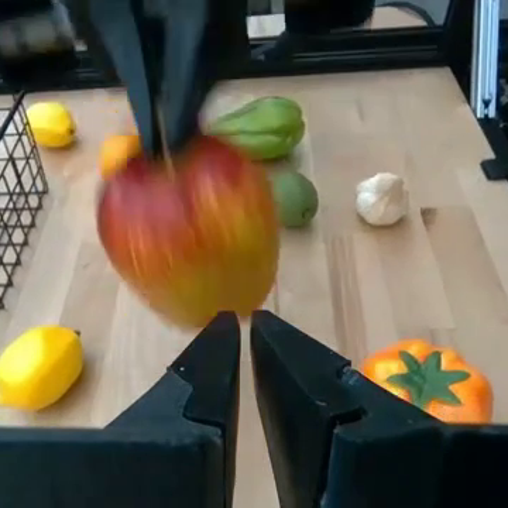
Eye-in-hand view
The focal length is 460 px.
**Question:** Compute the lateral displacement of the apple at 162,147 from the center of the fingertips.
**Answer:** Laterally, the apple at 162,147 lies away from the gripper tips by 0.9 in to the left.

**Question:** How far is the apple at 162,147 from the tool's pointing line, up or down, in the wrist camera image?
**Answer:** The gripper's vertical error to the apple at 162,147, expressed in its own frame, is 1.4 in up.

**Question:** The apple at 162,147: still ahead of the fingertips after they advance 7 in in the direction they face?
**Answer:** No

